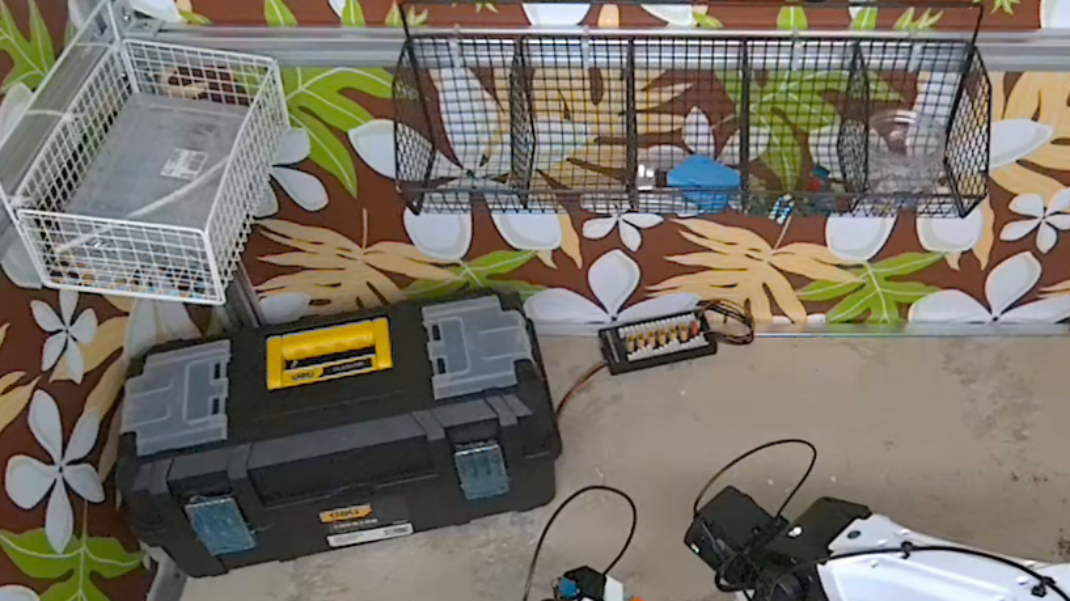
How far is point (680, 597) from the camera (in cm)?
99.5
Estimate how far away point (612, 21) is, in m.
0.95
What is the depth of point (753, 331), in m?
1.24
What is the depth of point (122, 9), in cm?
91.8
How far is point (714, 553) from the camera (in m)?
0.77
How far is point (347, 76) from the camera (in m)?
0.98
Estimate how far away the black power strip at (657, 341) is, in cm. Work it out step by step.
True span ≈ 14.3 cm
Edges: (602, 353), (712, 329)
Apparent span = √((712 − 602)² + (353 − 329)²) = 113 px
Focal length ≈ 960 px
Distance from the camera = focal length × true span ÷ apparent span = 960 × 14.3 ÷ 113 = 121.5 cm
